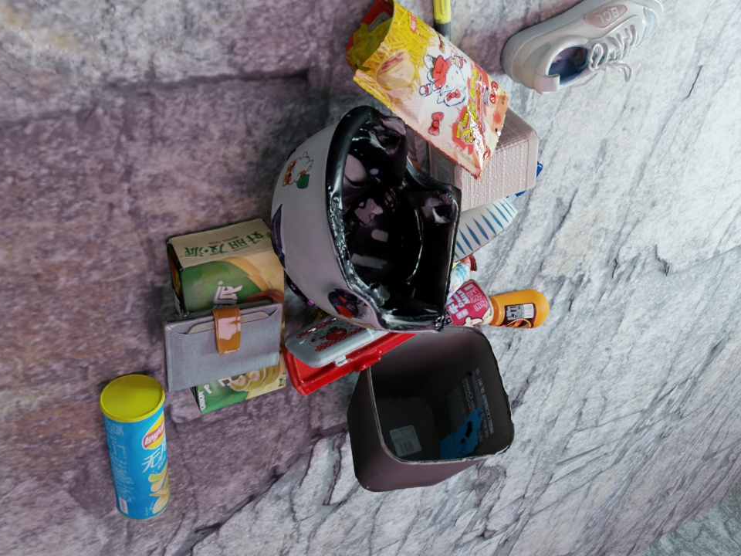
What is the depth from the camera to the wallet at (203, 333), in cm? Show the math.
Edge pixels: (164, 359), (281, 329)
Physical span parallel to the image plane ≈ 13.4 cm
Span in pixels = √((281 - 164)² + (359 - 329)²) = 121 px
Focal length ≈ 710 px
Depth = focal length · physical span / span in pixels = 710 · 13.4 / 121 = 78.6 cm
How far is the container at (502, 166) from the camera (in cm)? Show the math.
Edge pixels: (432, 177), (535, 131)
Physical span parallel to the image plane ≈ 14.1 cm
Span in pixels = √((535 - 432)² + (177 - 131)²) = 113 px
Depth = focal length · physical span / span in pixels = 710 · 14.1 / 113 = 88.6 cm
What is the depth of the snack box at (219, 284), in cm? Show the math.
Edge pixels: (218, 227), (250, 398)
Physical span parallel to the image plane ≈ 20.8 cm
Span in pixels = √((250 - 218)² + (398 - 227)²) = 174 px
Depth = focal length · physical span / span in pixels = 710 · 20.8 / 174 = 84.9 cm
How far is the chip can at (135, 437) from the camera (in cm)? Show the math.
Edge pixels: (132, 373), (139, 519)
Physical span parallel to the image plane ≈ 18.4 cm
Span in pixels = √((139 - 132)² + (519 - 373)²) = 146 px
Depth = focal length · physical span / span in pixels = 710 · 18.4 / 146 = 89.5 cm
